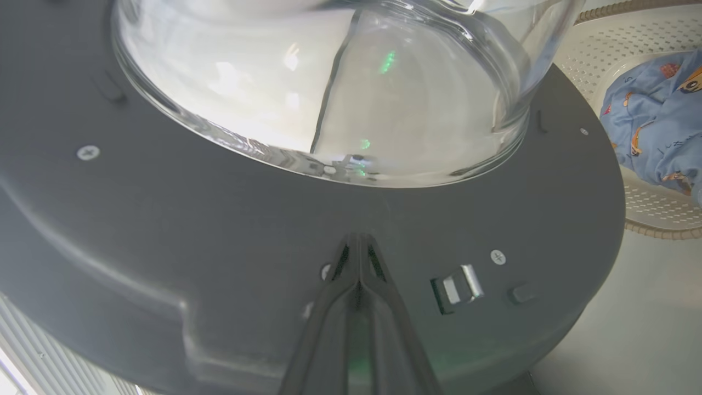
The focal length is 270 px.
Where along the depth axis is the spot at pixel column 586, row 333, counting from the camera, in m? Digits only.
0.449
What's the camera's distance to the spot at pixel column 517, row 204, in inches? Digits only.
5.7
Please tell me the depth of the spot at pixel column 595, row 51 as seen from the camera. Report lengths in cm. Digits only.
37.2
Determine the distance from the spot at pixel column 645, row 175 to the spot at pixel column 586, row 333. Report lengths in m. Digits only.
0.291
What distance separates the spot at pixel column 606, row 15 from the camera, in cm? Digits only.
30.3
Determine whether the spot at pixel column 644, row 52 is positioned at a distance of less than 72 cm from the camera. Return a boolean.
true
